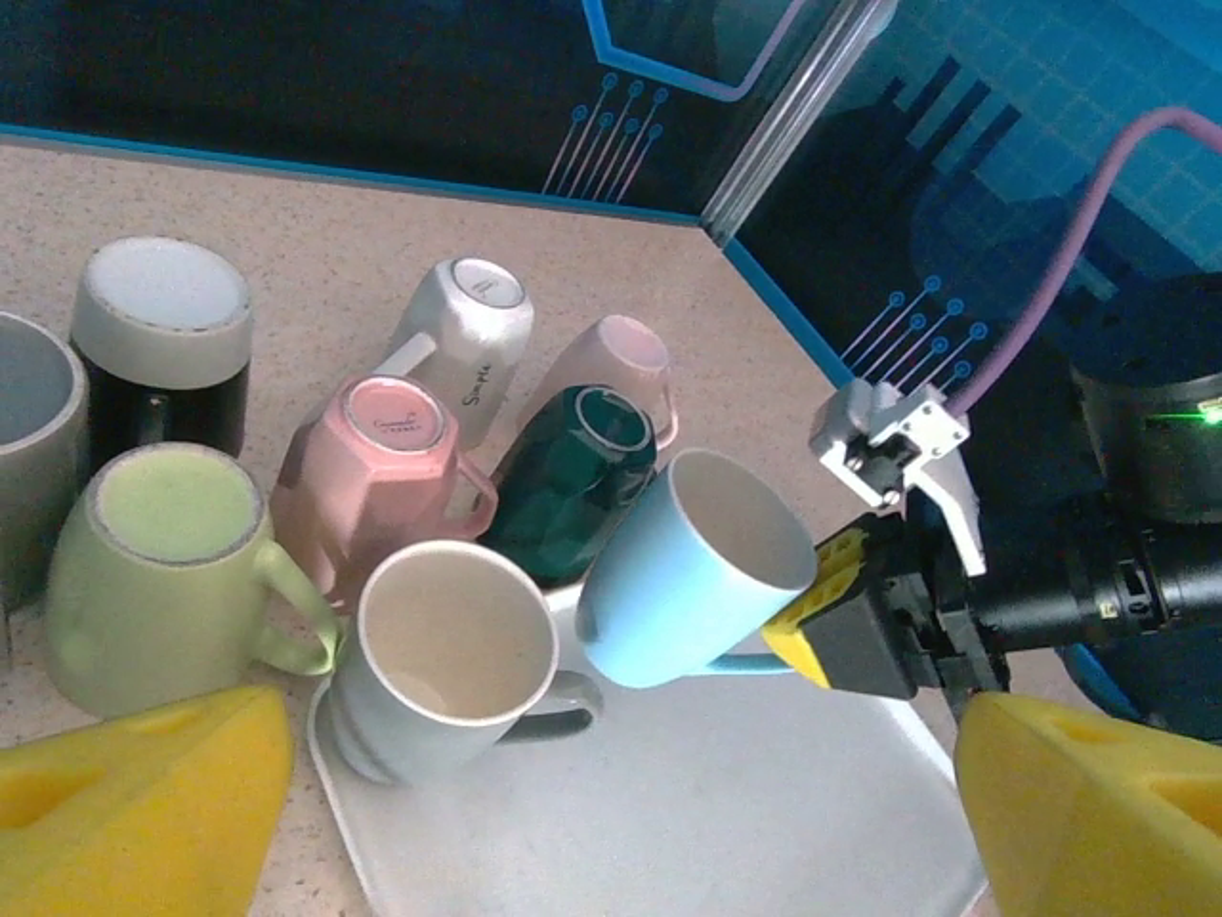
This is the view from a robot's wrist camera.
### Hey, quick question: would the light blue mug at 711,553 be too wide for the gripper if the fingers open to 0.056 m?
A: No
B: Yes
B: Yes

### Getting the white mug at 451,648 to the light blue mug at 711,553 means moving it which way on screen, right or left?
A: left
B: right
B: right

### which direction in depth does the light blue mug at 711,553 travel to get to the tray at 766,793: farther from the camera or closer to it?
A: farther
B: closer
A: farther

